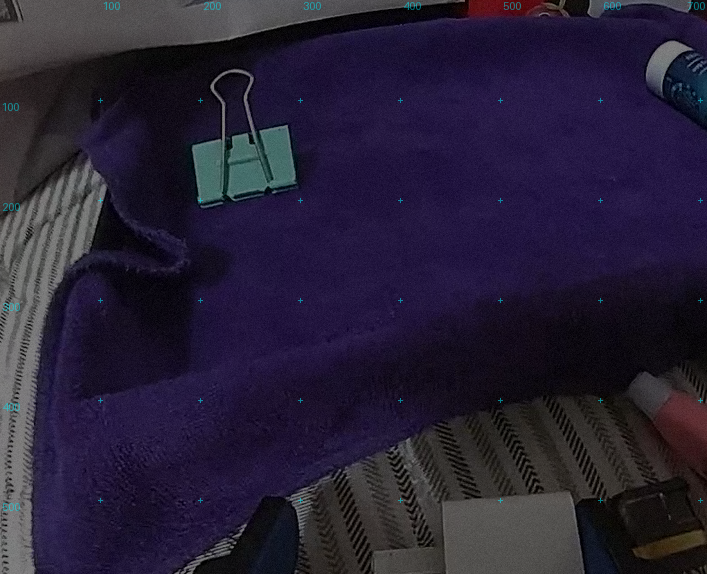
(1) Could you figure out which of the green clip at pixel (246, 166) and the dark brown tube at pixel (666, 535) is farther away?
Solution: the green clip
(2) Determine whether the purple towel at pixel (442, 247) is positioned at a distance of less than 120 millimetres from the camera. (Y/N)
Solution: N
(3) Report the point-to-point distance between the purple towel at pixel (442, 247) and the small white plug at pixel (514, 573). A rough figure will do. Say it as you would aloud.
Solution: one hundred nineteen millimetres
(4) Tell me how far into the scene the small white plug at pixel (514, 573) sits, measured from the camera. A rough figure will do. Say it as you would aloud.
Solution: ninety-three millimetres
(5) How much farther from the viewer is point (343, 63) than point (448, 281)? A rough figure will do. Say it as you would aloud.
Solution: eighty-seven millimetres
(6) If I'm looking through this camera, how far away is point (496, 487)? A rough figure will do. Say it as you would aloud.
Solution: one hundred thirty-one millimetres
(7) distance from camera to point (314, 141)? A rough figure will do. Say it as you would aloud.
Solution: two hundred fifty millimetres
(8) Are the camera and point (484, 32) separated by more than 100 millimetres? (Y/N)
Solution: Y
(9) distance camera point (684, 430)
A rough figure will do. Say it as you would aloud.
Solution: one hundred twenty-two millimetres
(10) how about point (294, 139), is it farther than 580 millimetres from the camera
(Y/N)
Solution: N
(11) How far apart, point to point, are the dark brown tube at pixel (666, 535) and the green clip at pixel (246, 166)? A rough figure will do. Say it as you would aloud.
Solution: one hundred ninety-six millimetres
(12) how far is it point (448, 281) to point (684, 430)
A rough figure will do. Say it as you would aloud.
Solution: eighty-seven millimetres
